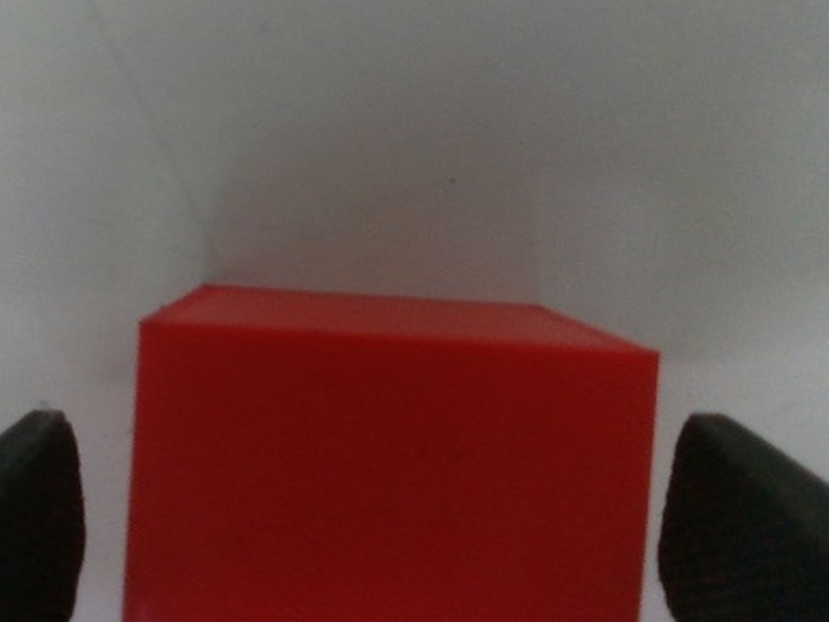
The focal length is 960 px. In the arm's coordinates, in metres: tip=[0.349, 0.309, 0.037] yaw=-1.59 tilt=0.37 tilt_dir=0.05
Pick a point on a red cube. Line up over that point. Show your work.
Red cube: pixel (393, 463)
Going straight down, the gripper lands at: (369, 493)
Error right in the image: about 0.002 m
Error up in the image: about 0.008 m
Image right, in the arm's axes = (cos(yaw), sin(yaw)) = (cos(-1.59), sin(-1.59)) = (-0.019, -1.000)
Image up, in the arm's axes = (-sin(yaw), cos(yaw)) = (1.000, -0.019)
Move = error right * image right + error up * image up = 0.002 * (-0.019, -1.000) + 0.008 * (1.000, -0.019) = (0.008, -0.002) m
Goal = tip + move = (0.349, 0.309) + (0.008, -0.002) = (0.357, 0.307) m
Distance to move = sqrt(0.008^2 + (-0.002)^2) = 0.008 m
Lined up before the move (within 0.02 m)? 0.008 < 0.02, so yes
